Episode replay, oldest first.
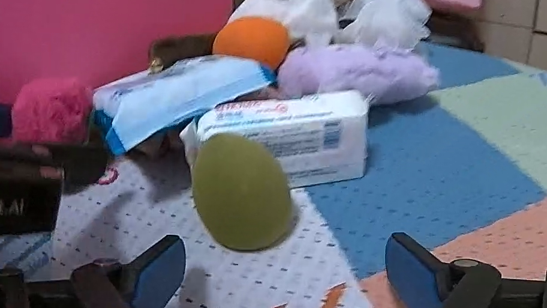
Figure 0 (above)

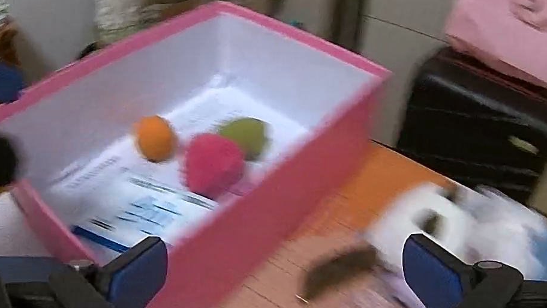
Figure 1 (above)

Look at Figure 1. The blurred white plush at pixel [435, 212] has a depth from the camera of 31.7 cm.
